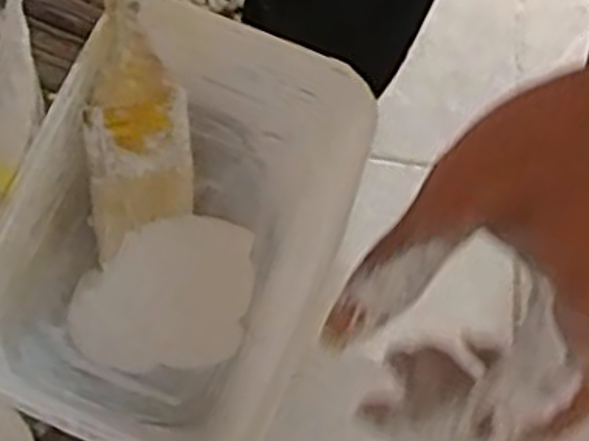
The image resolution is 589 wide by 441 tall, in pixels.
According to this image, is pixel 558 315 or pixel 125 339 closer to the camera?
pixel 558 315

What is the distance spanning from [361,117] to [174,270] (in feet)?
0.325

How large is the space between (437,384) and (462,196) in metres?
0.062

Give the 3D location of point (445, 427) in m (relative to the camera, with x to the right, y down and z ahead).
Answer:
(0.042, 0.058, 0.278)

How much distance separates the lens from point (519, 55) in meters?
0.977

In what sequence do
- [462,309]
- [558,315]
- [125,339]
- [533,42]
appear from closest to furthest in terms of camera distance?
[558,315]
[125,339]
[462,309]
[533,42]

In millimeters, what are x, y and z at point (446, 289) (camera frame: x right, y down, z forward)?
(135, 61, 884)

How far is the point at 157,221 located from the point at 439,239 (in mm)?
152

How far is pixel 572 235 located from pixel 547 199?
1.3cm

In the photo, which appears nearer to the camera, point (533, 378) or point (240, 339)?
point (533, 378)

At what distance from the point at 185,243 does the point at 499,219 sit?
6.48 inches

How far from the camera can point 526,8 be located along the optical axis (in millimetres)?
1003

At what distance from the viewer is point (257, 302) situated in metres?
0.408

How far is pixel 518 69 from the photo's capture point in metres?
0.968

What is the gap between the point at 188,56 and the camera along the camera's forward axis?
0.394 meters

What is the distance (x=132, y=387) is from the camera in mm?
380

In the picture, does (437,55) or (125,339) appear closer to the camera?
(125,339)

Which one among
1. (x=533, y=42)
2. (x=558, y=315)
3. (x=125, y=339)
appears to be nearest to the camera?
(x=558, y=315)

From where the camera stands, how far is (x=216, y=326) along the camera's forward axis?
402 mm

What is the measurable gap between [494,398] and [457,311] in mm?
621

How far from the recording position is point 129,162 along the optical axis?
1.259ft

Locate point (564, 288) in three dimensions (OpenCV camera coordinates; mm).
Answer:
(69, 17, 256)

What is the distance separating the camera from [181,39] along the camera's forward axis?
1.283 ft
